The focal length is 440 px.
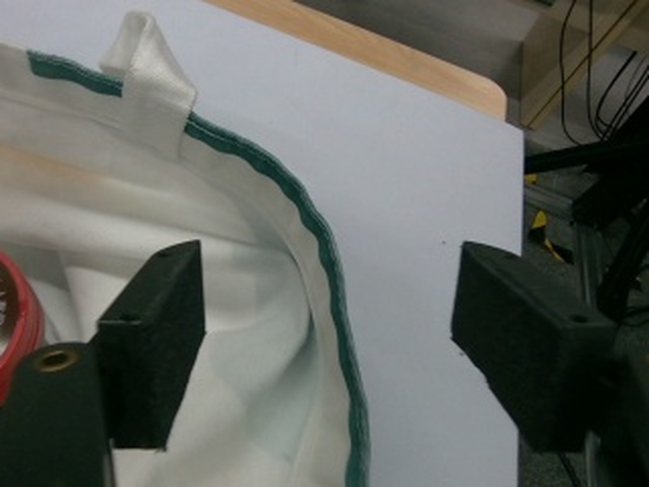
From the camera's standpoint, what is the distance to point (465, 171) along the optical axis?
13.35 inches

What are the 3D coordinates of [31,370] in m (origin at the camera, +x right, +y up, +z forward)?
(-0.042, -0.018, 0.060)

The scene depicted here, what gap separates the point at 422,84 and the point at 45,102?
1.133 ft

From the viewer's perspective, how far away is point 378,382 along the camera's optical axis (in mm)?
230

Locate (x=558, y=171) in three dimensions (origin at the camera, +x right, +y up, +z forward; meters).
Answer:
(0.713, 0.220, 1.401)

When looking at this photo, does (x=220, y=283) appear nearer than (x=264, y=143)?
Yes

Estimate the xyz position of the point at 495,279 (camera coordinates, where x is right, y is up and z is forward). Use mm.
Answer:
(32, -7, 86)

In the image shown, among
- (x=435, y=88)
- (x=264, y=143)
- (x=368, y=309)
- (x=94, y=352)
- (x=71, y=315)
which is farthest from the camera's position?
(x=435, y=88)

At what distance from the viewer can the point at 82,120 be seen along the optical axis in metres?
0.170

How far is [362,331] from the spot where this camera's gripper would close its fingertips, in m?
0.138

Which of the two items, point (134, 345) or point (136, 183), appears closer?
point (134, 345)

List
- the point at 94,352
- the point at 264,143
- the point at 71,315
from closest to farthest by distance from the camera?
the point at 94,352
the point at 71,315
the point at 264,143

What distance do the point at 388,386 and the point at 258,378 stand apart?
2.82 inches

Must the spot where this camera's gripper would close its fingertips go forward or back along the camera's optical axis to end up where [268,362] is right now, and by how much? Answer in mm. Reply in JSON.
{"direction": "forward", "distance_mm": 88}

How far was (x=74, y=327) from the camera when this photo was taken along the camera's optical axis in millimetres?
199

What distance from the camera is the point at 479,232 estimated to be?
0.307 m

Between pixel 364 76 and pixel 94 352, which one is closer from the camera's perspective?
pixel 94 352

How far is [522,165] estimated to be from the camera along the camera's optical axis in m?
0.361

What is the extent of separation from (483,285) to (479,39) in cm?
191.1

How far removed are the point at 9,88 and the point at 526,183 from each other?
137.8 cm

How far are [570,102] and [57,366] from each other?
162.8 centimetres

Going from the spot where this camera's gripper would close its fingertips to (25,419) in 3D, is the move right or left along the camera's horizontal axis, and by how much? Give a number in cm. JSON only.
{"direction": "left", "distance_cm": 3.7}

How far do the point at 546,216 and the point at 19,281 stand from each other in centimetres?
135.9

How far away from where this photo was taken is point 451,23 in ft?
5.758

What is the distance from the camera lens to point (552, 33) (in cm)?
149.8

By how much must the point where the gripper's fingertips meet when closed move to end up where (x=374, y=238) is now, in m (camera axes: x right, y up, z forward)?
(0.030, 0.010, 0.168)

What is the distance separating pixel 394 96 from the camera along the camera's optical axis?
369 millimetres
